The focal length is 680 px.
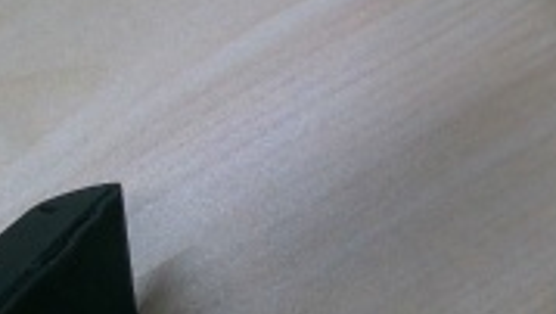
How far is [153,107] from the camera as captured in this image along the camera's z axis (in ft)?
0.428

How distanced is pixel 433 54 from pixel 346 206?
0.036 meters

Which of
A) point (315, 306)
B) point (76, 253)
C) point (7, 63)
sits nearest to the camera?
point (76, 253)

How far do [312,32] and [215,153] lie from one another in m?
0.031

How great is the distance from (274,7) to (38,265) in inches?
3.13

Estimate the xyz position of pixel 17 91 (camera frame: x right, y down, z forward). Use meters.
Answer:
(-0.049, -0.012, 0.134)

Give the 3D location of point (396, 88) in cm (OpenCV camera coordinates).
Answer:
(2.3, -1.3, 12.8)

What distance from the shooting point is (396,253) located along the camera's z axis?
4.51 inches

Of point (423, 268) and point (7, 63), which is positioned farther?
point (7, 63)

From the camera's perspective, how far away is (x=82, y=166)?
127 millimetres

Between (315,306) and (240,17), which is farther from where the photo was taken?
(240,17)

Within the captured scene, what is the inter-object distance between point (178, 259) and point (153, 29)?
0.048 m

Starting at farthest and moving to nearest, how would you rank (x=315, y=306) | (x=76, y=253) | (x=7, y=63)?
1. (x=7, y=63)
2. (x=315, y=306)
3. (x=76, y=253)

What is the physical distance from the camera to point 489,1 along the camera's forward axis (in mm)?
134

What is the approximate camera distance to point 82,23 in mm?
140

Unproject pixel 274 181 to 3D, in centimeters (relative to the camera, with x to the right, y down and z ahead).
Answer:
(0.0, 0.5, 12.2)

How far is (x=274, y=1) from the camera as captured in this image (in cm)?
13.8

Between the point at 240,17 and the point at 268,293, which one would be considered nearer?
the point at 268,293

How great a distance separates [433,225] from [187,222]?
43 mm

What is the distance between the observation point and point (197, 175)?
124 mm

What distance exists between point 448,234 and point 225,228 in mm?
39

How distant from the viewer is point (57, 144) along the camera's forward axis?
129mm

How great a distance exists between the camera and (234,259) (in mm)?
117
